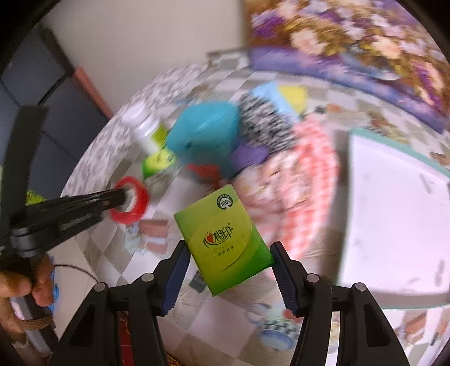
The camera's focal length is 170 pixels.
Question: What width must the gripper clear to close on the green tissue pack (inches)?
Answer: 1.7

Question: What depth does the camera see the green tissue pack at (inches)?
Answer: 4.1

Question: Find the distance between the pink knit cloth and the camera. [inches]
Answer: 7.2

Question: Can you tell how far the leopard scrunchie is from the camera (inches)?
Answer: 5.7

